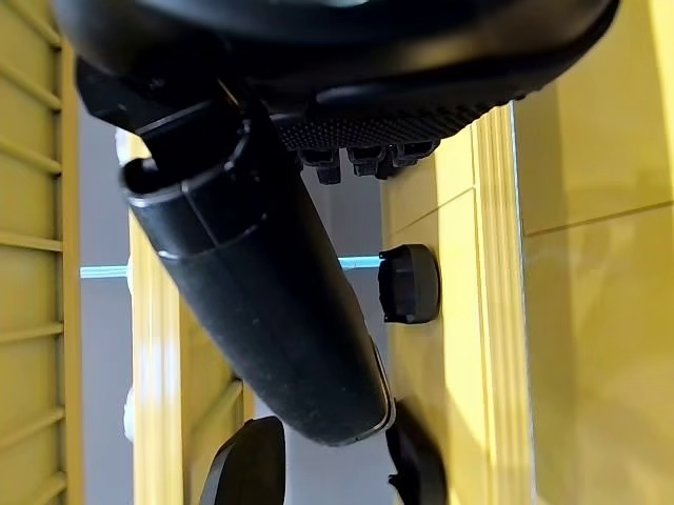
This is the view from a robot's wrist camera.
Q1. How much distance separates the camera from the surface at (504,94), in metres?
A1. Close to 0.061 meters.

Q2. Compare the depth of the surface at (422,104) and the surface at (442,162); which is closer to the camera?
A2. Going with the surface at (422,104).

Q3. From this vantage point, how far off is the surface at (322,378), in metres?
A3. The depth is 0.075 meters.

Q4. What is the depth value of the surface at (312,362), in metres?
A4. Close to 0.072 meters.

